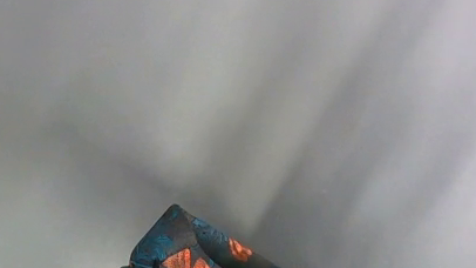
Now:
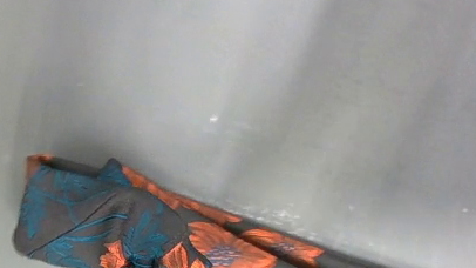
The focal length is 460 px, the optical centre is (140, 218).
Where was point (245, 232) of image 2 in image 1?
moved
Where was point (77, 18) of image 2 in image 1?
[270, 92]
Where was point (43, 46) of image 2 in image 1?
[240, 107]
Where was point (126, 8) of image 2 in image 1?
[303, 94]
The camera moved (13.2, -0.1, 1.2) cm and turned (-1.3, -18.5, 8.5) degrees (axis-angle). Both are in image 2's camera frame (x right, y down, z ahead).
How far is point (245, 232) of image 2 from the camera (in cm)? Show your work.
Same point in image 1: it moved, so can't triangulate
Depth ≈ 18.8 cm
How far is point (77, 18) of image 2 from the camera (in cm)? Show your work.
Same point in image 1: (270, 92)
Lens distortion: small
With the camera's turn undone = (270, 92) rotated by (1.3, 18.5, -8.5) degrees = (429, 27)
Shift in x = 429 - 77 = 352 px
Pixels from centre = 429 - 140 = 289 px
Depth = (focal length × move right - pixels from centre × move ahead) / shift = (460 × 13.2 - 289 × 1.2) / 352 = (6072 - 346.8) / 352 = 5725.2 / 352 = 16.3 cm
